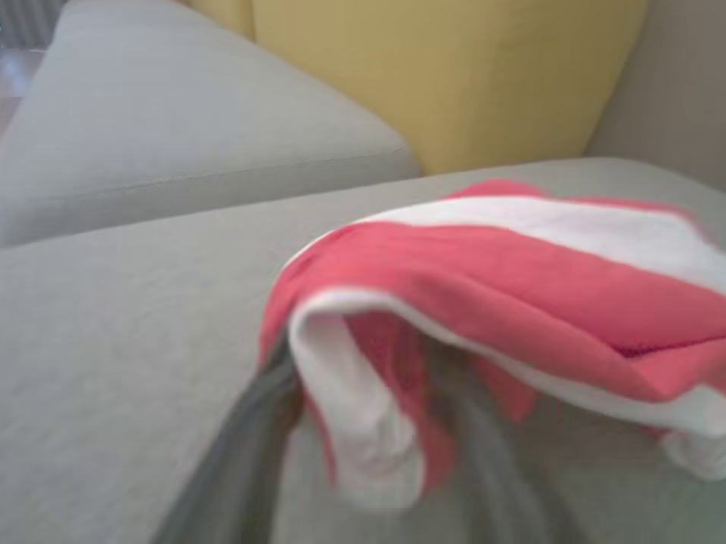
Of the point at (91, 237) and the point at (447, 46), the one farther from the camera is the point at (447, 46).
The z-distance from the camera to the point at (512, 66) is 496mm.
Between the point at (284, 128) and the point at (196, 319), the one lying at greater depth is the point at (284, 128).
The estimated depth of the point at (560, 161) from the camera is 521mm.
